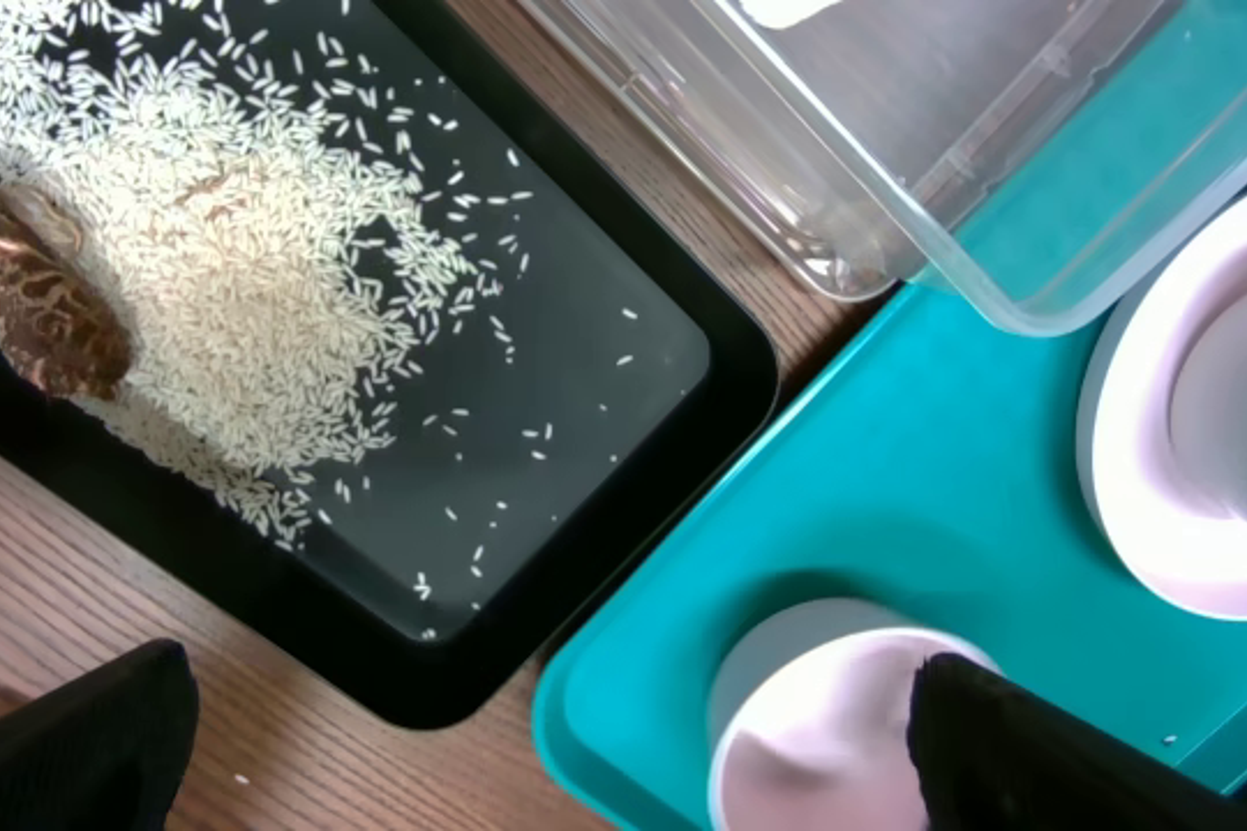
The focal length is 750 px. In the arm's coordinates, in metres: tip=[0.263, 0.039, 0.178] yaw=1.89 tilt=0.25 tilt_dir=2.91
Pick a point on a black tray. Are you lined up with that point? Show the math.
Black tray: at (663, 414)
Spot straight below the gripper: (487, 386)
Error right in the picture ≈ 0.066 m
Error up in the picture ≈ -0.012 m
Picture right, in the arm's axes = (cos(yaw), sin(yaw)) = (cos(1.89), sin(1.89)) = (-0.314, 0.949)
Picture up, in the arm's axes = (-sin(yaw), cos(yaw)) = (-0.949, -0.314)
Move = error right × picture right + error up × picture up = 0.066 × (-0.314, 0.949) + (-0.012) × (-0.949, -0.314) = (-0.009, 0.066) m
Goal = tip + move = (0.263, 0.039) + (-0.009, 0.066) = (0.254, 0.105) m
Distance to move = √((-0.009)² + 0.066²) = 0.067 m
Lined up (within 0.02 m)? 0.067 ≥ 0.02, so no
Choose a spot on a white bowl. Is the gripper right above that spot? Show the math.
White bowl: at (814, 689)
Spot straight below the gripper: (487, 386)
Error right in the picture ≈ 0.130 m
Error up in the picture ≈ -0.125 m
Picture right, in the arm's axes = (cos(yaw), sin(yaw)) = (cos(1.89), sin(1.89)) = (-0.314, 0.949)
Picture up, in the arm's axes = (-sin(yaw), cos(yaw)) = (-0.949, -0.314)
Move = error right × picture right + error up × picture up = 0.130 × (-0.314, 0.949) + (-0.125) × (-0.949, -0.314) = (0.078, 0.163) m
Goal = tip + move = (0.263, 0.039) + (0.078, 0.163) = (0.341, 0.202) m
Distance to move = √(0.078² + 0.163²) = 0.181 m
Lined up (within 0.02 m)? 0.181 ≥ 0.02, so no
